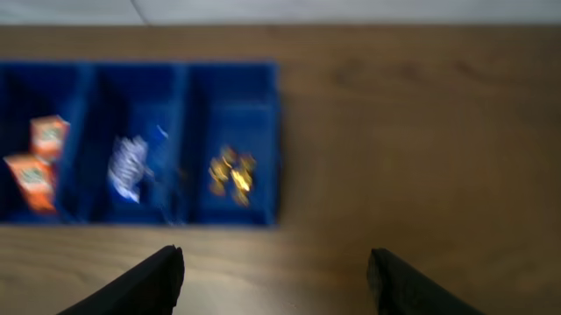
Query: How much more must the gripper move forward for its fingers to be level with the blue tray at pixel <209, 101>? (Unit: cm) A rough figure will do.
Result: 27 cm
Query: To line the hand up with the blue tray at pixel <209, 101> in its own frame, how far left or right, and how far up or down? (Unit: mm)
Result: 92 mm to the left; 31 mm down
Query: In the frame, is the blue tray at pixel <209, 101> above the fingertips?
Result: yes
